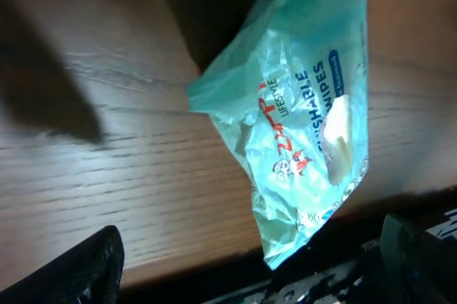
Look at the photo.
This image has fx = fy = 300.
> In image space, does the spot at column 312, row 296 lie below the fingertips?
Yes.
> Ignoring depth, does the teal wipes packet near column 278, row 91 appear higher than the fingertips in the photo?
Yes.
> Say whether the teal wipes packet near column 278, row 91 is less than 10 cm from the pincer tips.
Yes.
